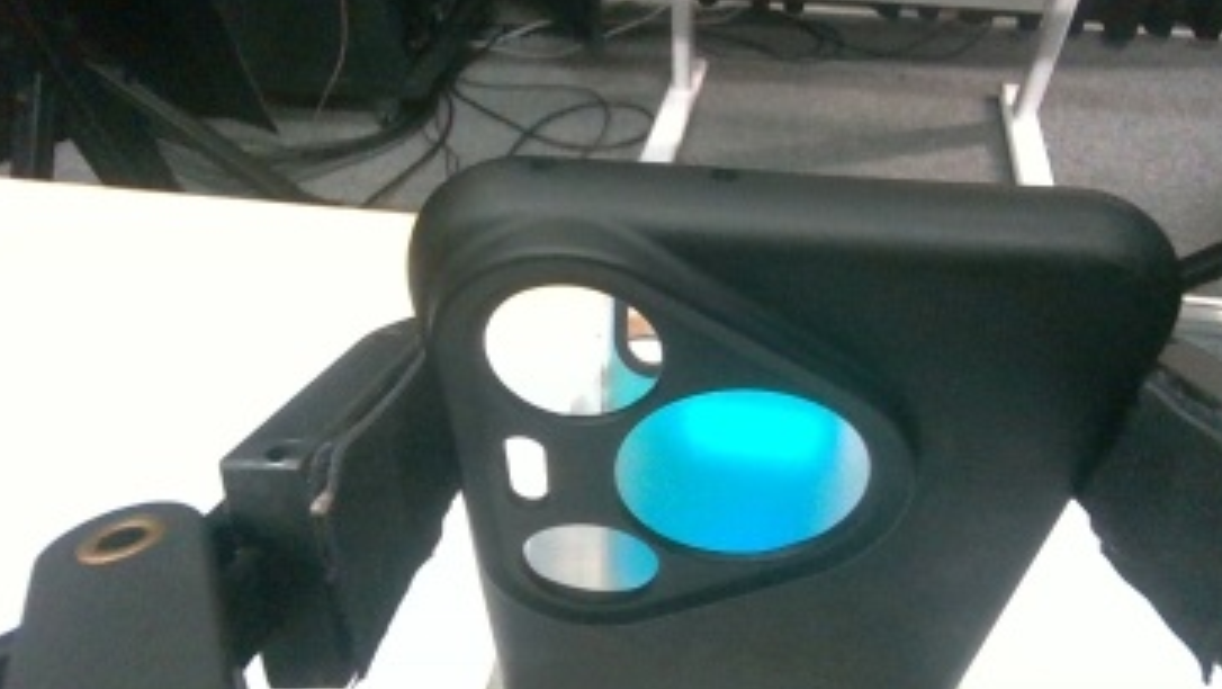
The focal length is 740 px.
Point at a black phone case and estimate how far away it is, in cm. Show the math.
Location: (798, 467)
Endpoints: (457, 439), (1112, 439)
Span in the image = 1112 - 457 = 655 px
Physical span ~ 7.3 cm
Depth = focal length * physical span / span in the image = 740 * 7.3 / 655 = 8.2 cm
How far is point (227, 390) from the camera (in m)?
0.311
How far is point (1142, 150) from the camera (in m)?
1.558
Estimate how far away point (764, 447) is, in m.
0.084
